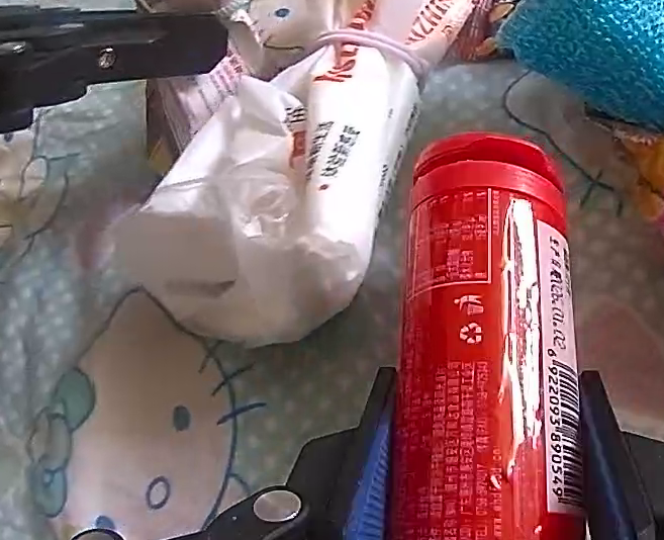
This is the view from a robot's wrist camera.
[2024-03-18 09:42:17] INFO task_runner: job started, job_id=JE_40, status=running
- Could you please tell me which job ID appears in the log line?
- The job ID is JE_40.
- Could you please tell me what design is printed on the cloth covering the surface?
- The cloth has a cartoon cat face with whiskers and a bow, along with small pale dots.
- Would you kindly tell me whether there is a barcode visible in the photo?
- Yes, a barcode is visible on the side of the red container.
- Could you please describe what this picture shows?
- A gripper holds a red cylindrical container above a cartoon-patterned cloth, with a white printed plastic package and a bright blue textured item nearby.
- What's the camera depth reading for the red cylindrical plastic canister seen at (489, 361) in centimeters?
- 10.0 centimeters
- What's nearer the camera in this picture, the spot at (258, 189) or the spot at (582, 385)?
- The spot at (582, 385)
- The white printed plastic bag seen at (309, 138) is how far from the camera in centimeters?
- 13.6 centimeters
